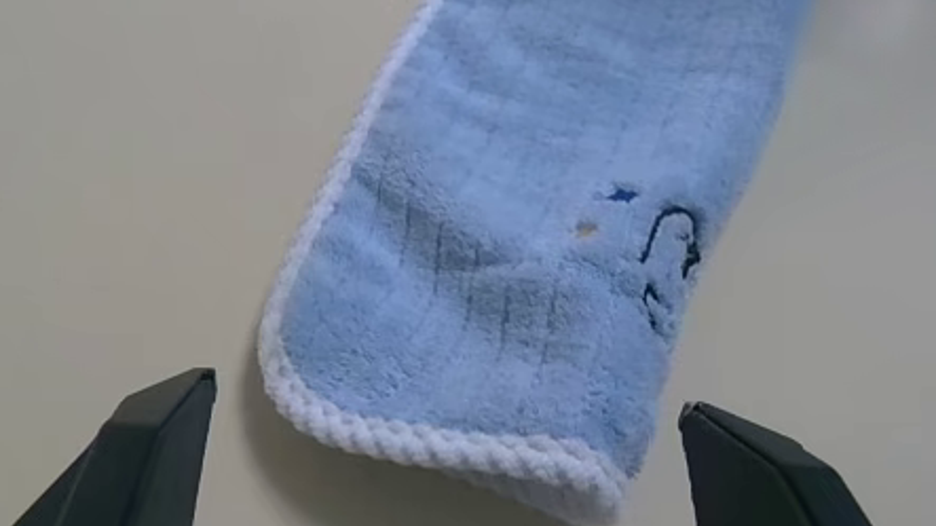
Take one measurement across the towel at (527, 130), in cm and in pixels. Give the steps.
True span ≈ 11.5 cm
Opposite edges: (380, 74), (729, 208)
Apparent span = sqrt((729 - 380)^2 + (208 - 74)^2) = 374 px
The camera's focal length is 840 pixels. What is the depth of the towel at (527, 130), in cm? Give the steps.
Distance = focal length * true span / apparent span = 840 * 11.5 / 374 = 25.8 cm
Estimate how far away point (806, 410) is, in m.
0.22
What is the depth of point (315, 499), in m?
0.22
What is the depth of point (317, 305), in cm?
22.7
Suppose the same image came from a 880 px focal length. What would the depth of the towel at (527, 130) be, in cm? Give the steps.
Distance = focal length * true span / apparent span = 880 * 11.5 / 374 = 27.1 cm
